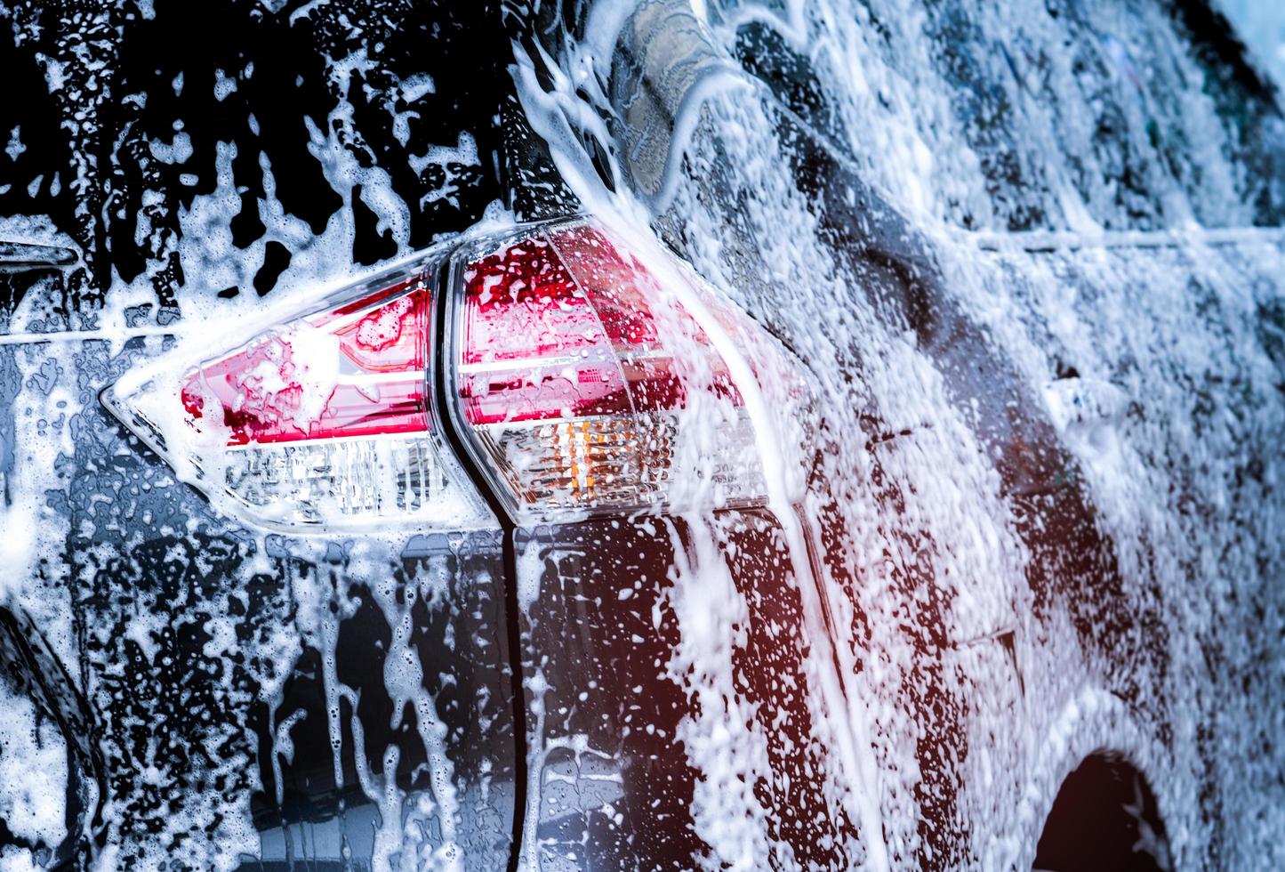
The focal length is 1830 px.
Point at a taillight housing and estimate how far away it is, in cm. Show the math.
Position in the image: (509, 380)
Edges: (113, 410), (802, 380)
Size in pixels = √((802 − 113)² + (410 − 380)²) = 690 px
Real size ≈ 50.0 cm
Distance from the camera = focal length × real size ÷ size in pixels = 1830 × 50.0 ÷ 690 = 132.6 cm
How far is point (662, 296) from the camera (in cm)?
138.4
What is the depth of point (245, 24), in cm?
140.0
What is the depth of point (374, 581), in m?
1.323
